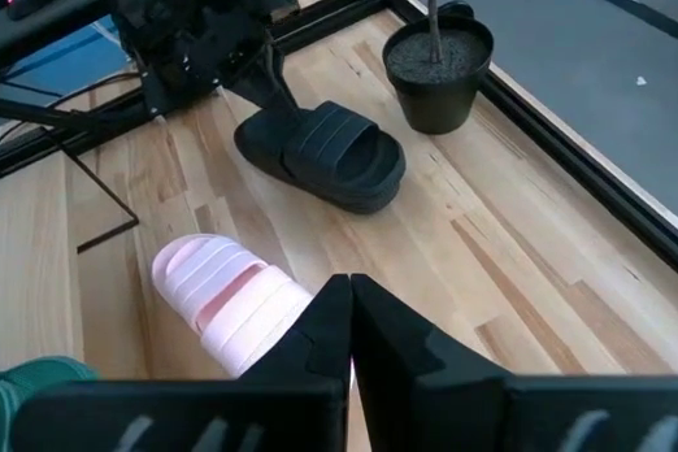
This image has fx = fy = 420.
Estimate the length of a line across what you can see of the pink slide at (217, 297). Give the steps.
Actual size: about 9.3 cm
Edges: (190, 325), (258, 257)
Apparent size = sqrt((258 - 190)^2 + (325 - 257)^2) = 96 px
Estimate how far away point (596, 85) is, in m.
1.69
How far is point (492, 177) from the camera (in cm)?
49.3
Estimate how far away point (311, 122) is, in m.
0.48
